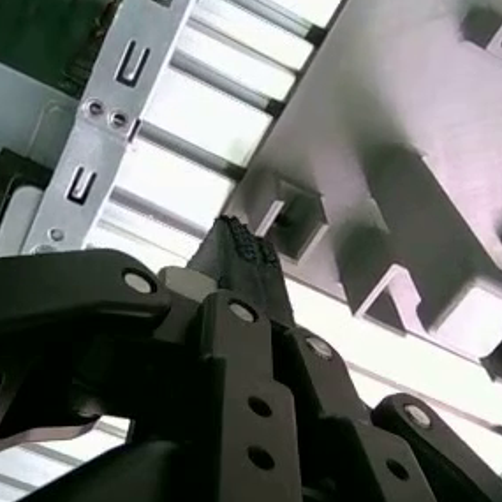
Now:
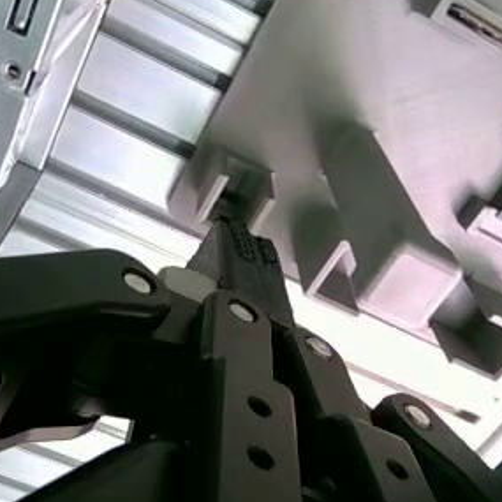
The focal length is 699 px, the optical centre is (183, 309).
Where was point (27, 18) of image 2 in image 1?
[136, 70]
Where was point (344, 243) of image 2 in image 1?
[395, 267]
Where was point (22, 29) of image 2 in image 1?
[130, 80]
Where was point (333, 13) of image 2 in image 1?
[387, 42]
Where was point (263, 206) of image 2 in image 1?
[316, 231]
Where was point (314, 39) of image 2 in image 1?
[367, 67]
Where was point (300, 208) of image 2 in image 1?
[346, 230]
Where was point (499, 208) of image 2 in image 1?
out of view
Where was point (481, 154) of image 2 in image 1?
out of view
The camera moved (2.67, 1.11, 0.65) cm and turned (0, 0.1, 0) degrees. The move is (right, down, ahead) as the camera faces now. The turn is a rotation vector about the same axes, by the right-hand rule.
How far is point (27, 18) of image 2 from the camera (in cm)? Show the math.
In image 1: (136, 70)
Lens distortion: small
Corrected for the turn = (136, 70) rotated by (0, -0.1, 0) degrees = (135, 70)
Shift in x = 135 − 27 = 108 px
Pixels from centre = 135 − 183 = -48 px
Depth = (focal length × move right − pixels from centre × move ahead) / shift = (699 × 2.67 − (-48) × 0.65) / 108 = (1866.33 − (-31.2)) / 108 = 1897.53 / 108 = 17.6 cm
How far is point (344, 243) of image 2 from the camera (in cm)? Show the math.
In image 1: (395, 267)
Lens distortion: small
Corrected for the turn = (395, 267) rotated by (0, -0.1, 0) degrees = (394, 267)
Shift in x = 394 − 344 = 50 px
Pixels from centre = 394 − 183 = 211 px
Depth = (focal length × move right − pixels from centre × move ahead) / shift = (699 × 2.67 − 211 × 0.65) / 50 = (1866.33 − 137.15) / 50 = 1729.18 / 50 = 34.6 cm
